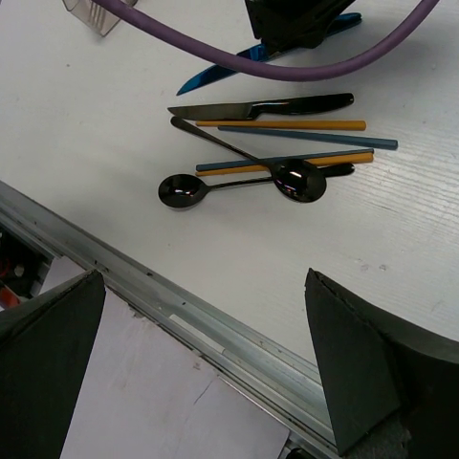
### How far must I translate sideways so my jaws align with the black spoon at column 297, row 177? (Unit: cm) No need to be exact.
right 8

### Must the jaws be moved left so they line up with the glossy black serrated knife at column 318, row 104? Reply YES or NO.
NO

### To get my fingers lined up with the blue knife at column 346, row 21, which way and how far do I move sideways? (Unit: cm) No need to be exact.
right 13

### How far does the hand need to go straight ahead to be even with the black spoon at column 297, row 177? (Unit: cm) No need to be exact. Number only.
19

